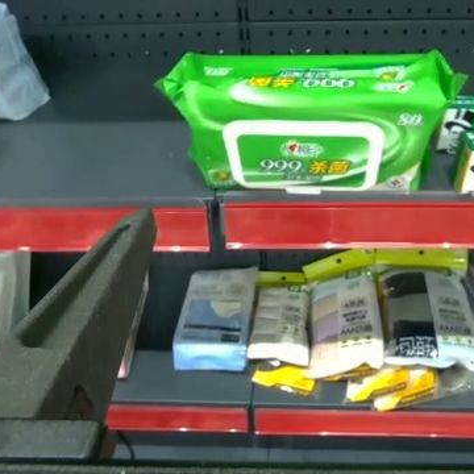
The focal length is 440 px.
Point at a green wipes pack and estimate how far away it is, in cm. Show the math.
Location: (311, 124)
Edges: (189, 122), (437, 121)
Size in the image = √((437 - 189)² + (122 - 121)²) = 248 px
Physical size ≈ 17.4 cm
Depth = focal length · physical size / size in the image = 440 · 17.4 / 248 = 30.9 cm
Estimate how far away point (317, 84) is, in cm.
30.1
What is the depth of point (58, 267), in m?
0.842
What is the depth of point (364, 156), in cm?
32.0
